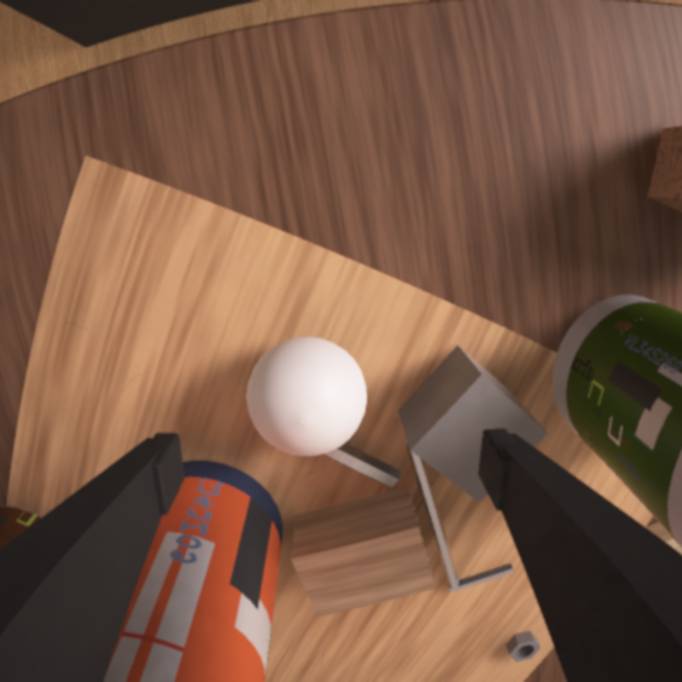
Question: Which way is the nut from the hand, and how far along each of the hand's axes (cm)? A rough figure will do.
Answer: right 11 cm / down 17 cm / forward 9 cm

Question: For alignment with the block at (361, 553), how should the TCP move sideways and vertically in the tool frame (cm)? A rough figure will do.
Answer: right 1 cm / down 7 cm

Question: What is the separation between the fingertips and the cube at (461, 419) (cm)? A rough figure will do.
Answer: around 7 cm

